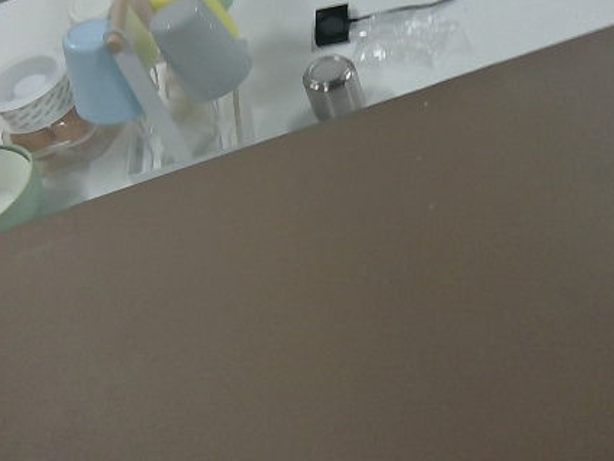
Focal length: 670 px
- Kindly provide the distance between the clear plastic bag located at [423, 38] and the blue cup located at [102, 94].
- 36.2 centimeters.
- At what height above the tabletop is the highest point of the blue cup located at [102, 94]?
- 18.1 centimeters.
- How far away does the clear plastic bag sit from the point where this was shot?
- 77.0 centimeters.
